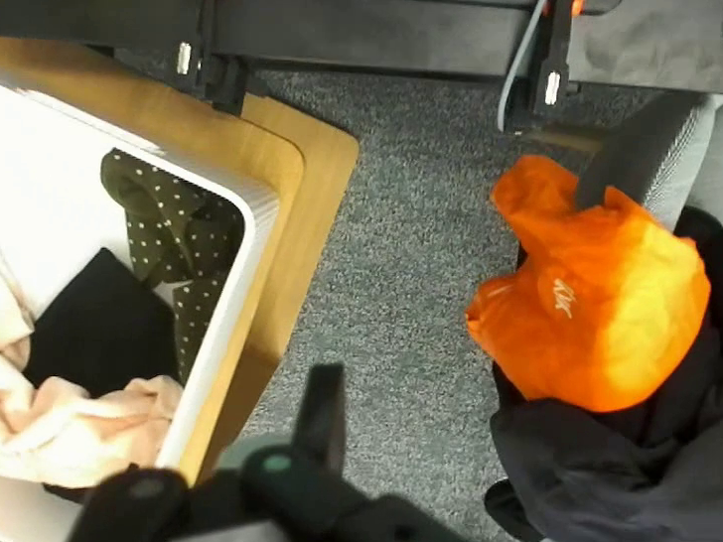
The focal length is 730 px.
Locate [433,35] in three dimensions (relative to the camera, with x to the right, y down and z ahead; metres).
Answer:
(0.048, -0.156, 0.485)

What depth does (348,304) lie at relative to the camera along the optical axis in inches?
53.46

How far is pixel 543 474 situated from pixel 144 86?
0.458m

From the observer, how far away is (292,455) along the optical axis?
4.61 inches

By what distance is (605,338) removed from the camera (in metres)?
0.511

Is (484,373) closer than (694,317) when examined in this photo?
No

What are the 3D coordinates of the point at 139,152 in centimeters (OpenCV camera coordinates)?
(-14.9, -8.0, 50.5)

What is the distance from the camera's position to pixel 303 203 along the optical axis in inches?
51.68

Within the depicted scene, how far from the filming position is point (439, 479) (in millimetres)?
1404

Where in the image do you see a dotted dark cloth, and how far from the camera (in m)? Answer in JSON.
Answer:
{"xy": [174, 225], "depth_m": 0.573}

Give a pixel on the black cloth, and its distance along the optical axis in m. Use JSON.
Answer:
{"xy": [104, 331], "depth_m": 0.659}

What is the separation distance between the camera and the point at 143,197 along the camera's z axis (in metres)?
0.596

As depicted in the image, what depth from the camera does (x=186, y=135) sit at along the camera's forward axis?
25.26 inches

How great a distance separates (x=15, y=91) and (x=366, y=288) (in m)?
0.901

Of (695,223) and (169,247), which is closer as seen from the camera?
(169,247)

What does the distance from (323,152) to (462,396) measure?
0.523 m

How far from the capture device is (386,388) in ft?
4.526

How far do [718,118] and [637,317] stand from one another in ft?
1.383

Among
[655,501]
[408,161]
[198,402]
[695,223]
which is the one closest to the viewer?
[655,501]
